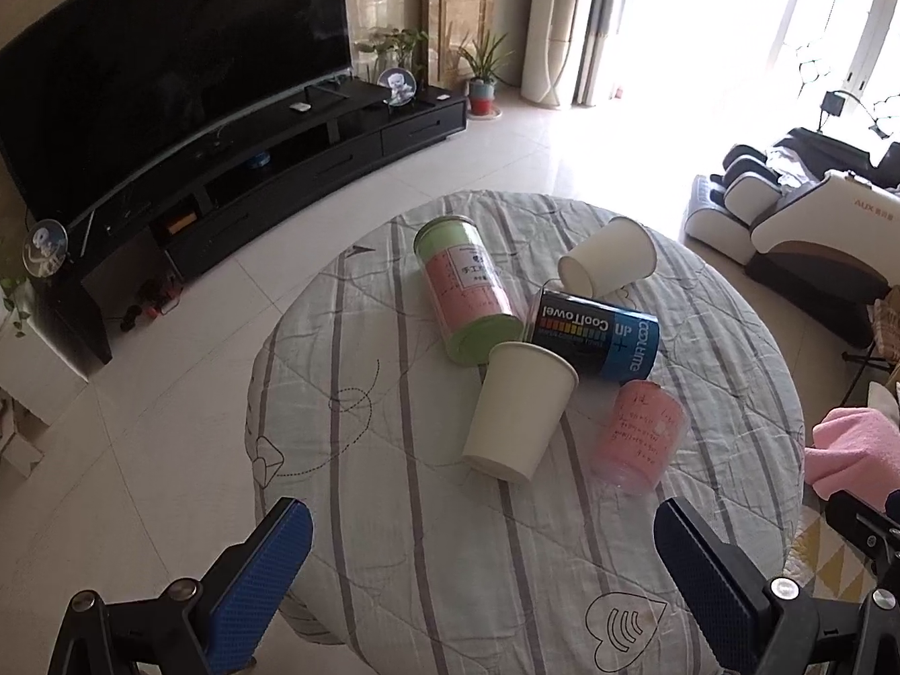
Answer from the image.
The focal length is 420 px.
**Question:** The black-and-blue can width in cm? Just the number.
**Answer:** 6.1

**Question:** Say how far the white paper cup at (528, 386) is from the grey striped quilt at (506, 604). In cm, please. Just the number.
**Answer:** 15.8

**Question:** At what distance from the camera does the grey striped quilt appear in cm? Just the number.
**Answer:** 26.3

